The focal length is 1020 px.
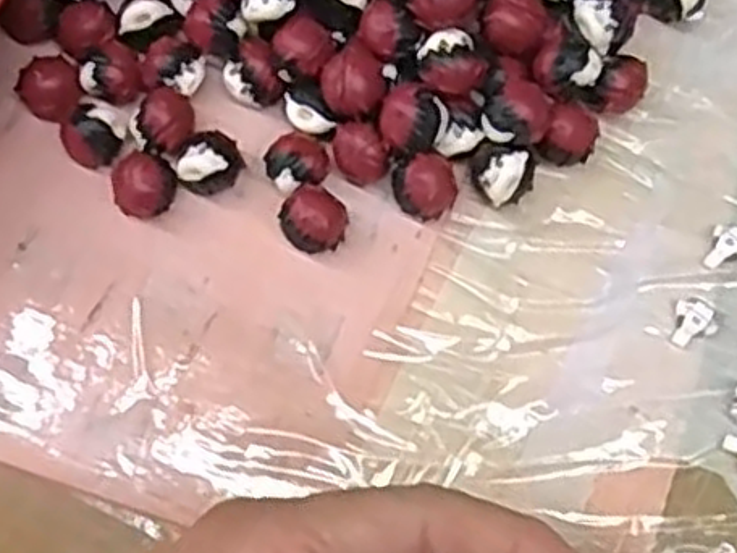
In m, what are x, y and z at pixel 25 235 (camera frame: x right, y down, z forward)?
(-0.110, -0.013, 0.326)

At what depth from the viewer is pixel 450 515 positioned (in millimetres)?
225

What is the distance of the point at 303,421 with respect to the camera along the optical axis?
30.4 centimetres

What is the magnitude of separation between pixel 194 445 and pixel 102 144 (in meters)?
0.099

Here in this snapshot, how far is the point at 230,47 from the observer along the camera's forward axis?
326 millimetres

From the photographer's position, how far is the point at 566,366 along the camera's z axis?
30.7cm

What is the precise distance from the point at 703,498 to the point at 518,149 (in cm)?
11.4

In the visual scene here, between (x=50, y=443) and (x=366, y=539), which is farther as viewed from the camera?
(x=50, y=443)

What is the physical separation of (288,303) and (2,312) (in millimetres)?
90

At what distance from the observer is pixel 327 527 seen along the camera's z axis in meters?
0.220

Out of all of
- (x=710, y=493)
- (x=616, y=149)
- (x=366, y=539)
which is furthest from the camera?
(x=616, y=149)

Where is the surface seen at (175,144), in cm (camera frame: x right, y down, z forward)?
(-6.0, -4.1, 31.8)

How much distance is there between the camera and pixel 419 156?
0.311m

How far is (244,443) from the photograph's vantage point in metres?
0.304

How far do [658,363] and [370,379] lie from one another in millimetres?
86

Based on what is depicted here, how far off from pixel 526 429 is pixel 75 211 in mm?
157

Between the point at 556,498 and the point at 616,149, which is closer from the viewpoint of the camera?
the point at 556,498

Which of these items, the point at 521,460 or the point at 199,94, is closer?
the point at 521,460

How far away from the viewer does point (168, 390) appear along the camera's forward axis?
1.010ft

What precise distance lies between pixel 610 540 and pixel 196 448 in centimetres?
12.2

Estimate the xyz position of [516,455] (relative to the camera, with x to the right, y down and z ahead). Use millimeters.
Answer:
(43, 52, 300)

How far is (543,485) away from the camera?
0.298 metres

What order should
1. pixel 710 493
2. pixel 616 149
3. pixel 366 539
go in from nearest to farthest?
pixel 366 539 < pixel 710 493 < pixel 616 149
